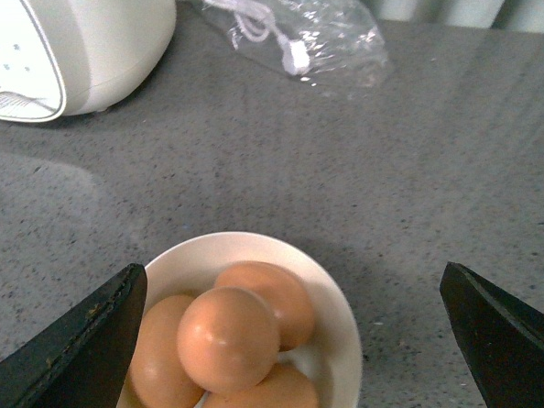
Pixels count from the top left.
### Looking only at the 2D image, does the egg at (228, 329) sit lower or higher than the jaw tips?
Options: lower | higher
lower

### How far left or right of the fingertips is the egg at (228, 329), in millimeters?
18 mm left.

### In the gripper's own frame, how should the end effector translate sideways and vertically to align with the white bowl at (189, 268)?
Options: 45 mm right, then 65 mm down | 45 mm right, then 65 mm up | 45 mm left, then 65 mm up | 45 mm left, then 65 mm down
45 mm left, then 65 mm down

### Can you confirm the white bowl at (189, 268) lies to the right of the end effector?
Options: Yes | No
No

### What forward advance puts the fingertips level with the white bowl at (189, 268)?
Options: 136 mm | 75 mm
75 mm

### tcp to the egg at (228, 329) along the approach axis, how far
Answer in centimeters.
1.5 cm.

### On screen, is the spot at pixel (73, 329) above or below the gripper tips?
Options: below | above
below

